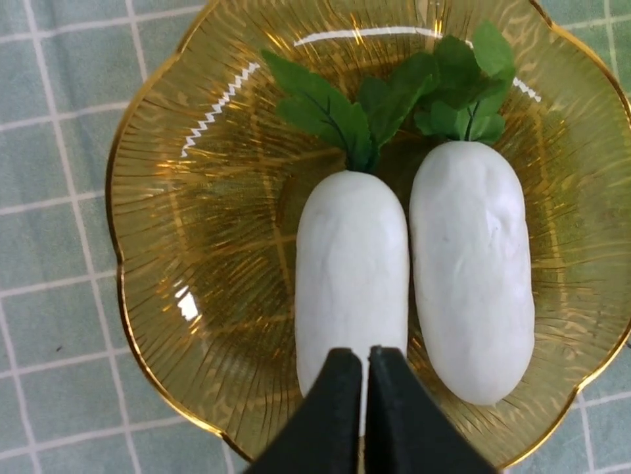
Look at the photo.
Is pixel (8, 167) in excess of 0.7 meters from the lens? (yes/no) no
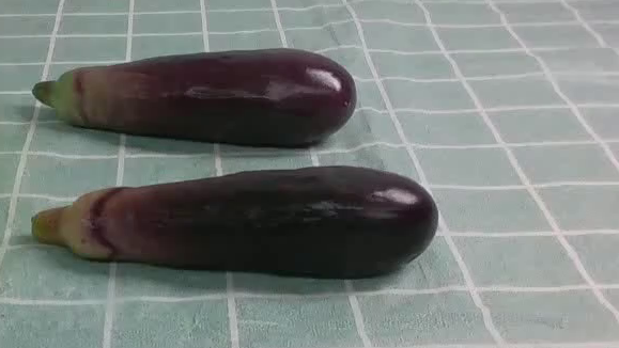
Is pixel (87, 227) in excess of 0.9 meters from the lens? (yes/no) no
